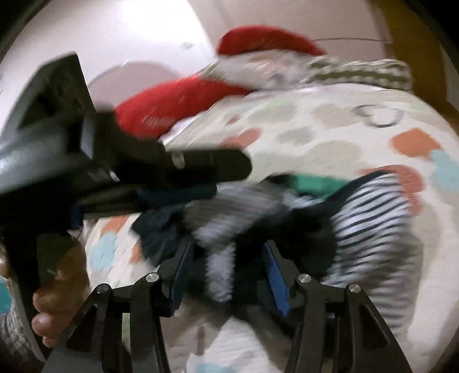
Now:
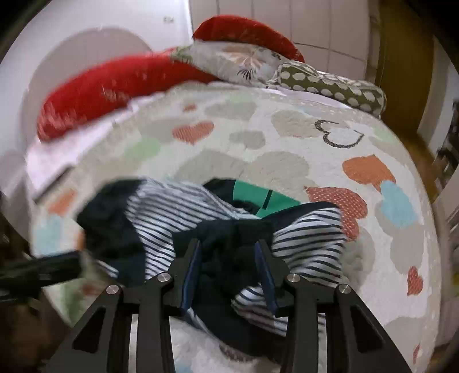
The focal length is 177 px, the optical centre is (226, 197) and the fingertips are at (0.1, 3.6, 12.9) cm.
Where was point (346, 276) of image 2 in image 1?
[414, 254]
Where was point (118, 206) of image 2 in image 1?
[174, 214]
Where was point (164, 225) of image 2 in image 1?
[223, 226]
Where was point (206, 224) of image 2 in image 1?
[263, 218]
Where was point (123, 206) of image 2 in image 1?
[179, 214]
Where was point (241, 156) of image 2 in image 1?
[293, 152]
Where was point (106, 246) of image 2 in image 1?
[163, 253]
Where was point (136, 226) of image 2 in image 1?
[194, 231]
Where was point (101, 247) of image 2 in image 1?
[157, 254]
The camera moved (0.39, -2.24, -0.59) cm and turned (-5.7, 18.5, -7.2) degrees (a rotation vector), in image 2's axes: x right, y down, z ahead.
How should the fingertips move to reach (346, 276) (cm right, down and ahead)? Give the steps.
In image 1: (414, 254)
Lens distortion: too large to triangulate
Depth ≈ 13.9 cm
Right of the camera ≈ 12.5 cm
Down from the camera ≈ 8.2 cm
From the fingertips = (right, down, depth) - fingertips = (12.5, 8.2, 13.9) - (0.1, 3.6, 12.9) = (12.4, 4.6, 1.0) cm
Is that point where the fingertips would close? no
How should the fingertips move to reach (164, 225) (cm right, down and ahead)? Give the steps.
In image 1: (223, 226)
Lens distortion: too large to triangulate
Depth ≈ 17.6 cm
Right of the camera ≈ -6.5 cm
Down from the camera ≈ 3.0 cm
From the fingertips = (right, down, depth) - fingertips = (-6.5, 3.0, 17.6) - (0.1, 3.6, 12.9) = (-6.6, -0.6, 4.7) cm
Is that point where the fingertips would close? no
